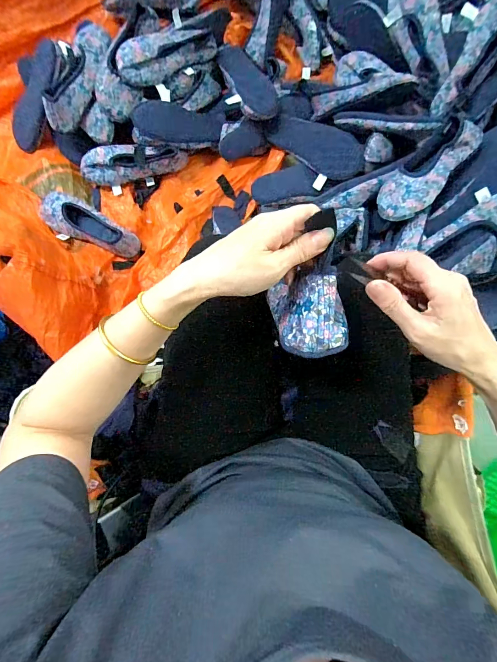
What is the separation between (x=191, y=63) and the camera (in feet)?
2.68

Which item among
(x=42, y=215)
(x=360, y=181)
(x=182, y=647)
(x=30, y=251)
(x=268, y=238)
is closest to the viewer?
(x=182, y=647)

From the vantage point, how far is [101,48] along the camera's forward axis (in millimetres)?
777

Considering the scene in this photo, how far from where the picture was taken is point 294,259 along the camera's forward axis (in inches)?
10.78

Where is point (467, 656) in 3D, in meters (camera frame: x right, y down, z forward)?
(0.126, 0.188, 0.191)

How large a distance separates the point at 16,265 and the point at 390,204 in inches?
29.62

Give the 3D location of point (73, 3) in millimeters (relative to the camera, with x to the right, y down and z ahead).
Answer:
(-478, -893, 902)

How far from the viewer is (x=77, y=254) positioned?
0.82 metres

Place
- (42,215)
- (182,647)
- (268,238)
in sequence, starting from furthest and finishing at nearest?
(42,215) → (268,238) → (182,647)

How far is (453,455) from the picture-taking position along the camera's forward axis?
1.535 feet

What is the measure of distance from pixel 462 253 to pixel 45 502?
75.9cm

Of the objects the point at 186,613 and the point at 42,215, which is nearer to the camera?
the point at 186,613

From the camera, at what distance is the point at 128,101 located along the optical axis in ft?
2.62

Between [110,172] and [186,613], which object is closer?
[186,613]

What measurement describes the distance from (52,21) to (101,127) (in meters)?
0.40

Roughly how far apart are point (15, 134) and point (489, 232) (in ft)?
3.76

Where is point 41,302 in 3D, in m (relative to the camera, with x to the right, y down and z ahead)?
(-0.417, -0.057, 0.667)

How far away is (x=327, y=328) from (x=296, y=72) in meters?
0.95

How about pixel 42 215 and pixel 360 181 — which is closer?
pixel 360 181

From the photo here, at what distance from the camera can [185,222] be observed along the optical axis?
86.2 centimetres

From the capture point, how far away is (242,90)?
80.4cm

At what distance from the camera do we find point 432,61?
72.7 centimetres

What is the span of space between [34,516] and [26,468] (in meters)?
0.04
